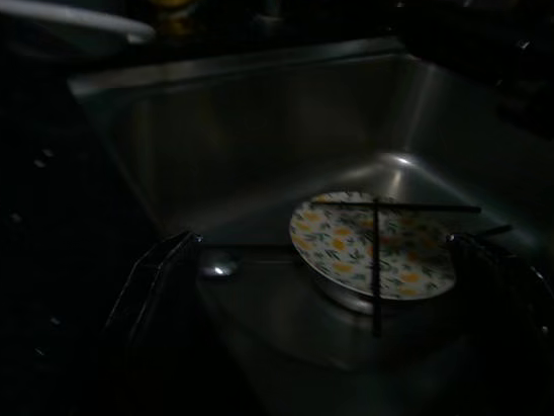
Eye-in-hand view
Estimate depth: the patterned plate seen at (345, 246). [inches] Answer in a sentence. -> Seen from the camera, the patterned plate seen at (345, 246) lies at a depth of 17.5in.
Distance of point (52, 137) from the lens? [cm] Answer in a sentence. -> The estimated depth of point (52, 137) from the camera is 27.8cm.
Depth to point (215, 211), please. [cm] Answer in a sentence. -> The distance from the camera to point (215, 211) is 52.9cm.
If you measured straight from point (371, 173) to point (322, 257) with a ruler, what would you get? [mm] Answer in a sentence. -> The straight-line distance between point (371, 173) and point (322, 257) is 261mm.
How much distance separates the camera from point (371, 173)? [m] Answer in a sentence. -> Relative to the camera, point (371, 173) sits at a depth of 0.642m.
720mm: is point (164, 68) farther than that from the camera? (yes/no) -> no
